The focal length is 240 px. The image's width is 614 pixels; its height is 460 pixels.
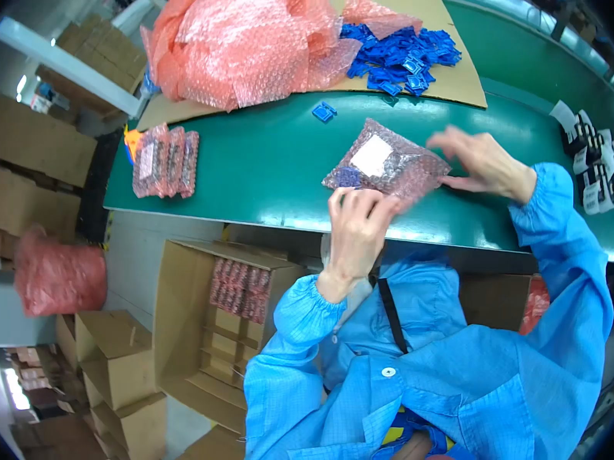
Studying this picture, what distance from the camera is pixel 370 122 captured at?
0.329 metres

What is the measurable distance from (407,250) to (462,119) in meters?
0.334

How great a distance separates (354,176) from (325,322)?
203 millimetres

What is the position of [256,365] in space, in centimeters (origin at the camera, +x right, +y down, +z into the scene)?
(-7.5, 20.6, 31.0)

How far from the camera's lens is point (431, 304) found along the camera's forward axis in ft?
1.505

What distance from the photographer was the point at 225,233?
50.83 inches

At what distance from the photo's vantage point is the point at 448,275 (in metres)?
0.510

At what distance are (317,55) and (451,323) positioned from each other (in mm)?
607

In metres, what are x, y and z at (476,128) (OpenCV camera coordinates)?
(0.293, -0.173, 0.302)

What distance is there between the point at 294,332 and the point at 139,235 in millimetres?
1640

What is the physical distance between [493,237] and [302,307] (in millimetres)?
311

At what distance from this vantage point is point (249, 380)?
304mm

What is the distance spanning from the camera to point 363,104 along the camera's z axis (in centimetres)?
36.5

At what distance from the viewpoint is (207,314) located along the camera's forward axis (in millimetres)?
870

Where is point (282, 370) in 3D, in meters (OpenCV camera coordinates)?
(-0.035, 0.207, 0.302)

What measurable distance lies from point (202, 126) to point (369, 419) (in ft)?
1.859

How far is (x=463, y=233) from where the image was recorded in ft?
0.985

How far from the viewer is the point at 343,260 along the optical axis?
30.1cm
